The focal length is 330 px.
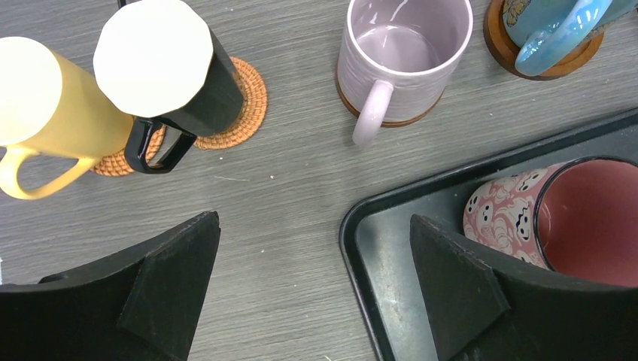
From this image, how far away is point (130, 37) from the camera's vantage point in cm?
21.8

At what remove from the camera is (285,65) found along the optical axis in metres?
0.335

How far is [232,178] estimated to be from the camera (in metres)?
0.326

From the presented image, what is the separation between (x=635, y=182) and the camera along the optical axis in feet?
0.647

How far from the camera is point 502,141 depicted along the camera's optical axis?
1.034 ft

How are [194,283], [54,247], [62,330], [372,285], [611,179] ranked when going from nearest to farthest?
[62,330] → [194,283] → [611,179] → [372,285] → [54,247]

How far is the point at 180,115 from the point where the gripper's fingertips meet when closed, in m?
0.137

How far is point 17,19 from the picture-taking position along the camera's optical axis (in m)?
0.359

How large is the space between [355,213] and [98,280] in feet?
0.786

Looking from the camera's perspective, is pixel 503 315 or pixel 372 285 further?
pixel 372 285

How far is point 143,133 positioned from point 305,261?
0.585 ft

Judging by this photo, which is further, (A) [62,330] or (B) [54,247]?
(B) [54,247]

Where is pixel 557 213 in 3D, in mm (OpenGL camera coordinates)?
(206, -26, -277)

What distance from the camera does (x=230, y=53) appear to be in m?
0.341

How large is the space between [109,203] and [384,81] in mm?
294

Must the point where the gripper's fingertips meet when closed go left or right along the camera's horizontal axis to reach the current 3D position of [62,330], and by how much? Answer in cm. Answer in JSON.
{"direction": "left", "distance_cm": 4.6}

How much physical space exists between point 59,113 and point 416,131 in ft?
0.975

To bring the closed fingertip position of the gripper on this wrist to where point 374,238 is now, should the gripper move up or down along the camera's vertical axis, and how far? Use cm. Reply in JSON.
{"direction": "down", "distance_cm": 3.6}

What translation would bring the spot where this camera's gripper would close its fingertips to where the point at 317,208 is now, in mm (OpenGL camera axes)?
(2, -8, -168)

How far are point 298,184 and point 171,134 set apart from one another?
0.142m

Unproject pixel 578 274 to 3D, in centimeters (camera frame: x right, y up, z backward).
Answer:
(19.5, -6.9, -24.1)

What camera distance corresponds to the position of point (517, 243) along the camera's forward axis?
0.207 meters

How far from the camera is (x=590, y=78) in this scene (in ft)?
1.039

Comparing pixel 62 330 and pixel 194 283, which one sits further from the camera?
pixel 194 283

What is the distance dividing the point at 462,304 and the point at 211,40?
0.210 metres

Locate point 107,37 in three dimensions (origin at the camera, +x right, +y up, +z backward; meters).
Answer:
(-0.144, 0.099, -0.219)

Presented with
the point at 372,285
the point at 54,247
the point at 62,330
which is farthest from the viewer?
the point at 54,247
